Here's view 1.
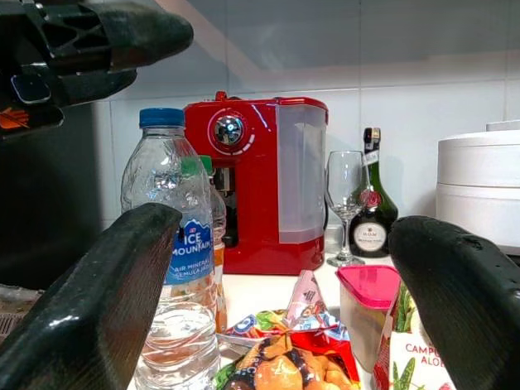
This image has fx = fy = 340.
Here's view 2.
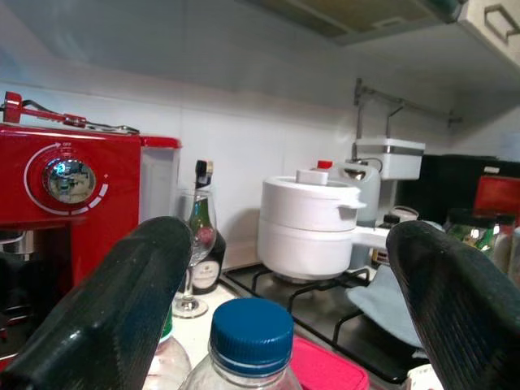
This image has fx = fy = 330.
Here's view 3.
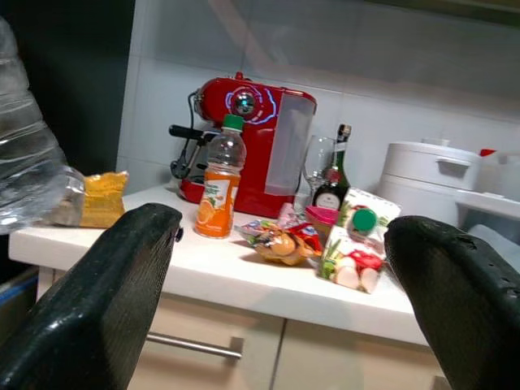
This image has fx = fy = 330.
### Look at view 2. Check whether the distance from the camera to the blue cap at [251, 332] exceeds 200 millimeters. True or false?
false

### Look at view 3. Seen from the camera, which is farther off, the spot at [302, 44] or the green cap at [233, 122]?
the spot at [302, 44]

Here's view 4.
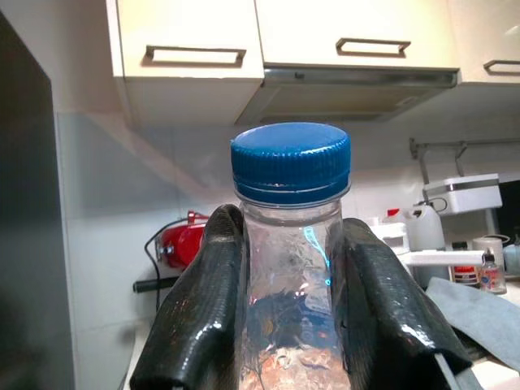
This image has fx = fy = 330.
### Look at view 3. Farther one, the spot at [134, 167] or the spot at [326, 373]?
the spot at [134, 167]

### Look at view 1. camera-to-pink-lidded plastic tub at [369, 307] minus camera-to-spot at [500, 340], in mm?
~206 millimeters

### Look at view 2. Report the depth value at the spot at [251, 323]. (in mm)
~121 millimeters

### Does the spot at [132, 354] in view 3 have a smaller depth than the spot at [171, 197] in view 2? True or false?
true

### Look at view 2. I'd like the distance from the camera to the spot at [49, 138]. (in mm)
~311 millimeters

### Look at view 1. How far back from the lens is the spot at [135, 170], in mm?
~226 millimeters

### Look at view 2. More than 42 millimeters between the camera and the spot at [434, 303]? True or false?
true

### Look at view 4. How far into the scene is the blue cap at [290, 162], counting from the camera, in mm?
~70 millimeters

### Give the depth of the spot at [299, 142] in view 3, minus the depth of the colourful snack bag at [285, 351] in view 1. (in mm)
499 millimeters

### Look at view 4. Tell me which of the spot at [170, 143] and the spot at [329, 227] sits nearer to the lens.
the spot at [329, 227]

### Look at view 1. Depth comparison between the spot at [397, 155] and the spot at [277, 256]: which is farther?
the spot at [397, 155]

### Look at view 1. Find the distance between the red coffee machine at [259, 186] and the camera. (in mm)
~526 millimeters

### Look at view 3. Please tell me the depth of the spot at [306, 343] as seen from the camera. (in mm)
~395 millimeters

